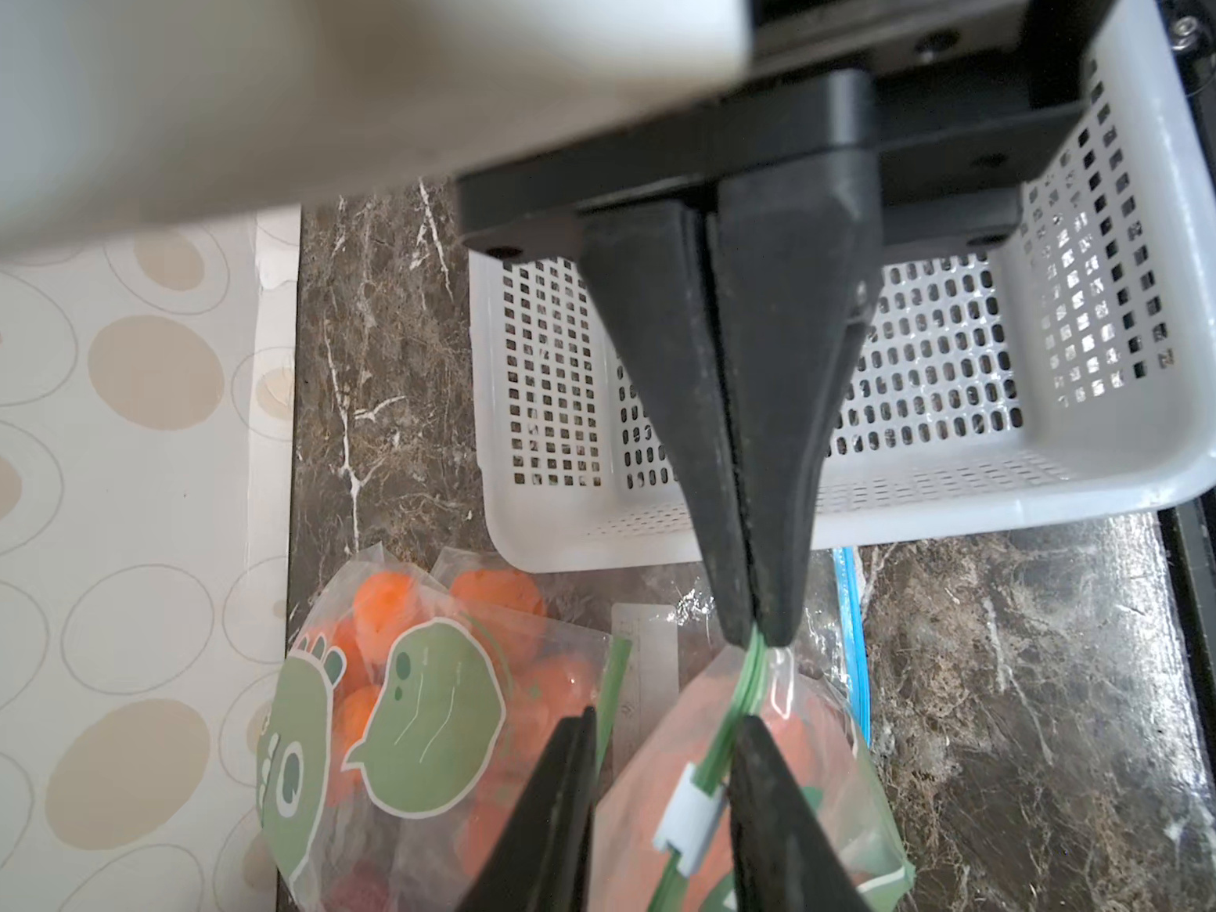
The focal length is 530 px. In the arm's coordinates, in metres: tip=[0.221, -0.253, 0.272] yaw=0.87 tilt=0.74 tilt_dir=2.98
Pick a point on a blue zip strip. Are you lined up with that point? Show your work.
Blue zip strip: pixel (850, 632)
Where the gripper would land, going straight down: (836, 584)
Offset right in the image ≈ 0.007 m
Offset up in the image ≈ -0.027 m
Image right, in the arm's axes = (cos(yaw), sin(yaw)) = (cos(0.87), sin(0.87)) = (0.645, 0.764)
Image up, in the arm's axes = (-sin(yaw), cos(yaw)) = (-0.764, 0.645)
Move = offset right * image right + offset up * image up = 0.007 * (0.645, 0.764) + (-0.027) * (-0.764, 0.645) = (0.025, -0.012) m
New position = tip + move = (0.221, -0.253) + (0.025, -0.012) = (0.246, -0.265) m
Length of the move = sqrt(0.025^2 + (-0.012)^2) = 0.028 m
Lined up (within 0.02 m)? 0.028 >= 0.02, so no
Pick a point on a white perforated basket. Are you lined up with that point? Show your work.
White perforated basket: pixel (1048, 394)
Where the gripper would land, going straight down: (836, 584)
Offset right in the image ≈ 0.117 m
Offset up in the image ≈ 0.100 m
Image right, in the arm's axes = (cos(yaw), sin(yaw)) = (cos(0.87), sin(0.87)) = (0.645, 0.764)
Image up, in the arm's axes = (-sin(yaw), cos(yaw)) = (-0.764, 0.645)
Move = offset right * image right + offset up * image up = 0.117 * (0.645, 0.764) + 0.100 * (-0.764, 0.645) = (-0.001, 0.154) m
New position = tip + move = (0.221, -0.253) + (-0.001, 0.154) = (0.220, -0.099) m
Length of the move = sqrt((-0.001)^2 + 0.154^2) = 0.154 m
Lined up (within 0.02 m)? 0.154 >= 0.02, so no
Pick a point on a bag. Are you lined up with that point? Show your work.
Bag: pixel (427, 688)
Where the gripper would land, going straight down: (836, 584)
Offset right in the image ≈ -0.247 m
Offset up in the image ≈ -0.064 m
Image right, in the arm's axes = (cos(yaw), sin(yaw)) = (cos(0.87), sin(0.87)) = (0.645, 0.764)
Image up, in the arm's axes = (-sin(yaw), cos(yaw)) = (-0.764, 0.645)
Move = offset right * image right + offset up * image up = -0.247 * (0.645, 0.764) + (-0.064) * (-0.764, 0.645) = (-0.110, -0.230) m
New position = tip + move = (0.221, -0.253) + (-0.110, -0.230) = (0.111, -0.483) m
Length of the move = sqrt((-0.110)^2 + (-0.230)^2) = 0.255 m
Lined up (within 0.02 m)? 0.255 >= 0.02, so no
